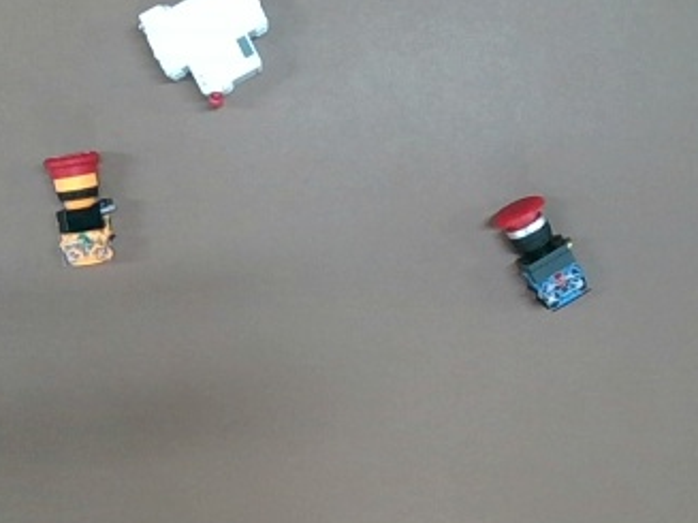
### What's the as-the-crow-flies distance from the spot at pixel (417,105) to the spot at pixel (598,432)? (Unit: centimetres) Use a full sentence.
The segment joining the spot at pixel (417,105) and the spot at pixel (598,432) has a length of 28.4cm.

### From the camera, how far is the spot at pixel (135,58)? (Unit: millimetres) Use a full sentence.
Looking through the camera, the spot at pixel (135,58) is about 578mm away.

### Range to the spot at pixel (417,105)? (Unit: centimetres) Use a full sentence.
The spot at pixel (417,105) sits 59.8cm from the camera.

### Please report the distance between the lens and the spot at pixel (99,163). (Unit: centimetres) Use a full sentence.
From where the picture was taken, the spot at pixel (99,163) is about 58.4cm away.

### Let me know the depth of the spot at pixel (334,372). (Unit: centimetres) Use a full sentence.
The range from the camera to the spot at pixel (334,372) is 61.7cm.

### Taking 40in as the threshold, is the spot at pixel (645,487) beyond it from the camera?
No

